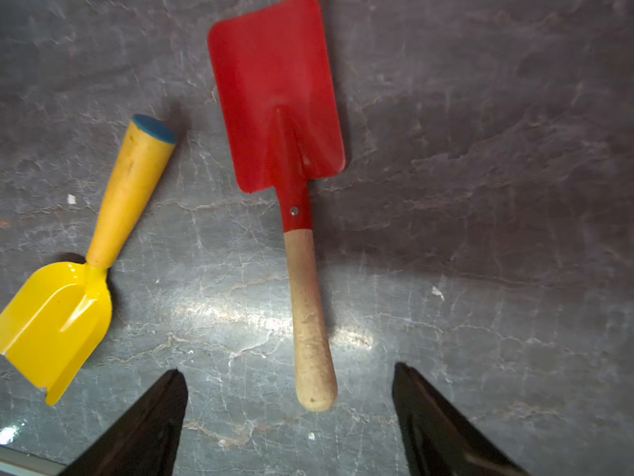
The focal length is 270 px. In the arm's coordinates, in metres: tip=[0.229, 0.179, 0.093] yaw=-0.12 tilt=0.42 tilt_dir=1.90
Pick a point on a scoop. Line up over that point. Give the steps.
Scoop: pixel (49, 328)
Where the gripper would land: (305, 326)
Gap right in the picture ≈ -0.196 m
Gap up in the picture ≈ -0.027 m
Picture right, in the arm's axes = (cos(yaw), sin(yaw)) = (cos(-0.12), sin(-0.12)) = (0.993, -0.120)
Picture up, in the arm's axes = (-sin(yaw), cos(yaw)) = (0.120, 0.993)
Move = gap right * picture right + gap up * picture up = -0.196 * (0.993, -0.120) + (-0.027) * (0.120, 0.993) = (-0.198, -0.003) m
New position = tip + move = (0.229, 0.179) + (-0.198, -0.003) = (0.031, 0.176) m
Distance to move = sqrt((-0.198)^2 + (-0.003)^2) = 0.198 m
Already lined up (within 0.02 m)? 0.198 >= 0.02, so no
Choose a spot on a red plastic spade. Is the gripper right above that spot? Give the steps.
Red plastic spade: pixel (268, 53)
Where the gripper would land: (305, 326)
Gap right in the picture ≈ -0.025 m
Gap up in the picture ≈ 0.141 m
Picture right, in the arm's axes = (cos(yaw), sin(yaw)) = (cos(-0.12), sin(-0.12)) = (0.993, -0.120)
Picture up, in the arm's axes = (-sin(yaw), cos(yaw)) = (0.120, 0.993)
Move = gap right * picture right + gap up * picture up = -0.025 * (0.993, -0.120) + 0.141 * (0.120, 0.993) = (-0.008, 0.143) m
New position = tip + move = (0.229, 0.179) + (-0.008, 0.143) = (0.221, 0.322) m
Distance to move = sqrt((-0.008)^2 + 0.143^2) = 0.143 m
Lined up (within 0.02 m)? 0.143 >= 0.02, so no
